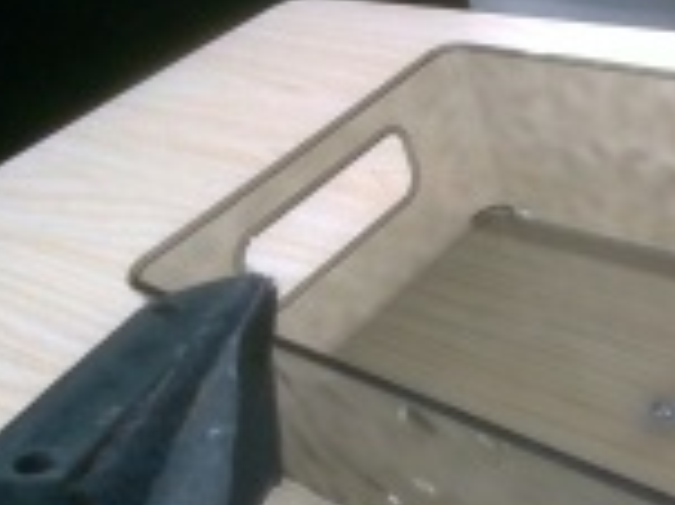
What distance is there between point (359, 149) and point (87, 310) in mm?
160

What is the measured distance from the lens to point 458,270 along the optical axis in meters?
0.380

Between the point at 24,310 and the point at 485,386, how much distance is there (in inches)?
9.01

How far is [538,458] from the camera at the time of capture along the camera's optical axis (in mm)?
194

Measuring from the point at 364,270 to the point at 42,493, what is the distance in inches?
11.74

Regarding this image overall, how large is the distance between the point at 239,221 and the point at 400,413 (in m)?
0.116

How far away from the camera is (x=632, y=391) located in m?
0.300

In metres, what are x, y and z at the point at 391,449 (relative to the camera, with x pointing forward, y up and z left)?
(0.247, -0.049, -0.014)

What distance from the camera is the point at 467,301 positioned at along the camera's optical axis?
36.3 cm

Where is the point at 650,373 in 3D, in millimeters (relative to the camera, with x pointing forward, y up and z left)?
(304, -40, -101)

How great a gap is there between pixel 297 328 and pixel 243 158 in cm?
18.9

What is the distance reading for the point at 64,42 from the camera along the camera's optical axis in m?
1.262

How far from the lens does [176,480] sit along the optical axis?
8.0 cm

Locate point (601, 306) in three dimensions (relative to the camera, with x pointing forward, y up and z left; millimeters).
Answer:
(336, -19, -94)

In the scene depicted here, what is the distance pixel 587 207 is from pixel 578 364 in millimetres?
77

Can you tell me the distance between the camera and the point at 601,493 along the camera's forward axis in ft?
0.612

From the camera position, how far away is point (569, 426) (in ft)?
0.975

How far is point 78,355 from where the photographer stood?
1.382ft
